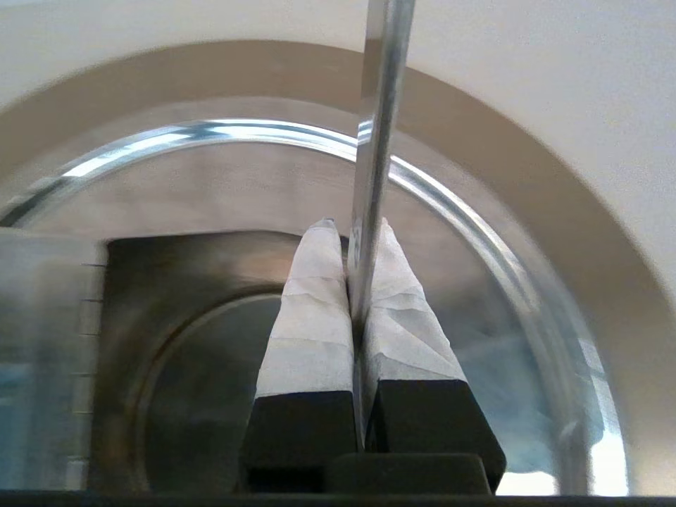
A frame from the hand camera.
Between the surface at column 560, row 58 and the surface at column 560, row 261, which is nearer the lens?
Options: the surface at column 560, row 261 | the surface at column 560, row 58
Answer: the surface at column 560, row 261
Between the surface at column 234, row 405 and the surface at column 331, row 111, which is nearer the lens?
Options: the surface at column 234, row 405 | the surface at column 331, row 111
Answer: the surface at column 234, row 405
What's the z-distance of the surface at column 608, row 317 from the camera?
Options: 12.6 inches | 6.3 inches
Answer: 6.3 inches
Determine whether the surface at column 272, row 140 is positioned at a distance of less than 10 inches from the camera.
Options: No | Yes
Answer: Yes
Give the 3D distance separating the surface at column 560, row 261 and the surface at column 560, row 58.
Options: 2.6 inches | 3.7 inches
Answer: 3.7 inches
